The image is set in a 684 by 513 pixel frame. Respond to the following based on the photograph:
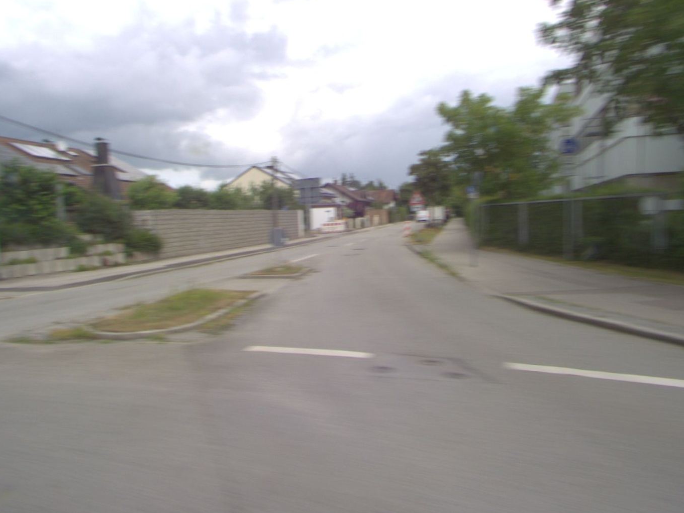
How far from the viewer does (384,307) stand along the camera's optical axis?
353 inches

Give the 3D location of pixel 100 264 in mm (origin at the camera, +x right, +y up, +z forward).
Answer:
(-8973, -277, 17944)

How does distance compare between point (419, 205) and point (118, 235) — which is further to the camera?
point (419, 205)

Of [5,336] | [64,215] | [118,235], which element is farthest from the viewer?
[118,235]

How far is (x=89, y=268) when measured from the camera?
17.4 m

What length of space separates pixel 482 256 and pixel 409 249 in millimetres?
6747

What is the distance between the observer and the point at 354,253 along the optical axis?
2260cm

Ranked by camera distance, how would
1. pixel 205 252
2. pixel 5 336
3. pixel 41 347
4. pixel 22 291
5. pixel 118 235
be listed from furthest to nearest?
1. pixel 205 252
2. pixel 118 235
3. pixel 22 291
4. pixel 5 336
5. pixel 41 347

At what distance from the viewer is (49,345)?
6.72 meters

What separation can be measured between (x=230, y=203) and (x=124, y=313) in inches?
845

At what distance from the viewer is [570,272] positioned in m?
12.4

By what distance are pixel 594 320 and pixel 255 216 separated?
25.2 m

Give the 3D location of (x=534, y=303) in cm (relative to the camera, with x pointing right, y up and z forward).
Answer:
(328, -76, 858)

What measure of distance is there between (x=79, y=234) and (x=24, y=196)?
219cm

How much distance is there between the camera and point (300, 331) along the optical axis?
7.09 metres

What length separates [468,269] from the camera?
14210 millimetres

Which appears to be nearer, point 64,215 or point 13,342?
point 13,342

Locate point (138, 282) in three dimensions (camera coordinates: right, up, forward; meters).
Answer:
(-6.04, -0.73, 14.35)

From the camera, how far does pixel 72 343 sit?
6734 mm

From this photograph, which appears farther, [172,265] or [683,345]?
[172,265]

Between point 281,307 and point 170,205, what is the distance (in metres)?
15.4

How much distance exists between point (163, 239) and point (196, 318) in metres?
14.4

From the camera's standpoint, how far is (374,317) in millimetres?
8040
